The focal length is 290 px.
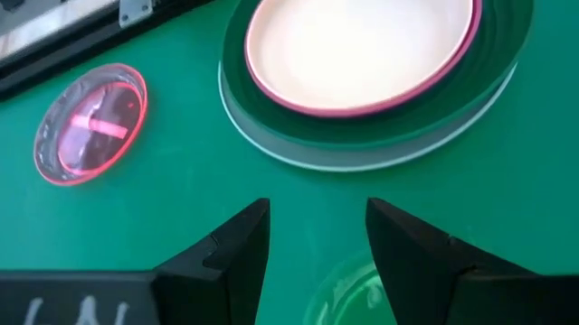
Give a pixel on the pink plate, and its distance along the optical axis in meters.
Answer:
[270, 86], 0.236 meters

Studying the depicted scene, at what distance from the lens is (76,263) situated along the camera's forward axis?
27.8 cm

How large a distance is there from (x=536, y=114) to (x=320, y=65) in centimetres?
15.9

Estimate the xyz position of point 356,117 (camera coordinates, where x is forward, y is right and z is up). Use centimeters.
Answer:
(21.1, 4.7, 3.5)

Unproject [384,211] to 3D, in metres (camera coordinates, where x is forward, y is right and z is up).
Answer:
(0.092, 0.029, -0.014)

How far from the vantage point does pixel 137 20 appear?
36.9cm

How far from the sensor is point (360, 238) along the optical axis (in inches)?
8.21

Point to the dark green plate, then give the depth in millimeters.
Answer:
(496, 56), 197 millimeters

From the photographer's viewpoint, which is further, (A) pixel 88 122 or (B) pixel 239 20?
(A) pixel 88 122

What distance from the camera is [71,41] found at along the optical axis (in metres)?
0.404

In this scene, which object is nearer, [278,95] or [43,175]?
[278,95]

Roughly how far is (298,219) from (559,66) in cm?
22.1

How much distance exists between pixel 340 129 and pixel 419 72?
0.232 feet

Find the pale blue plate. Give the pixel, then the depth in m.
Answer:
(262, 136), 0.244 m

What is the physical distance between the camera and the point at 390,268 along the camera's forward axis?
0.087m

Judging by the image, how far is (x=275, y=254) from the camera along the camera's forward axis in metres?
0.223

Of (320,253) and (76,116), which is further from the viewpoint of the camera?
(76,116)

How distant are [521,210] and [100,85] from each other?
43.9 centimetres

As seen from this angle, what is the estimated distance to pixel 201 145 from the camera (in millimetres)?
285

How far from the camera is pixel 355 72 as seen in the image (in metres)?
0.233
